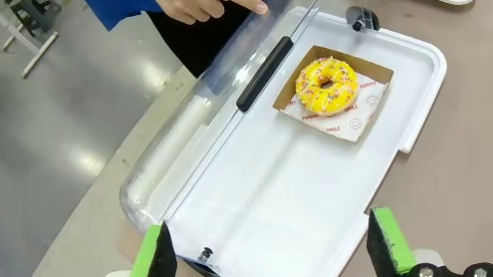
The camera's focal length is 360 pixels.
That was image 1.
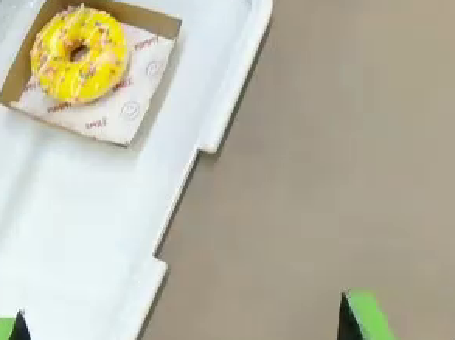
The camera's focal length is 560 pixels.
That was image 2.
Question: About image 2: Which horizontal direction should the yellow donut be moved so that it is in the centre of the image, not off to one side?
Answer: Right

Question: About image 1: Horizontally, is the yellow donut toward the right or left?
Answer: Right

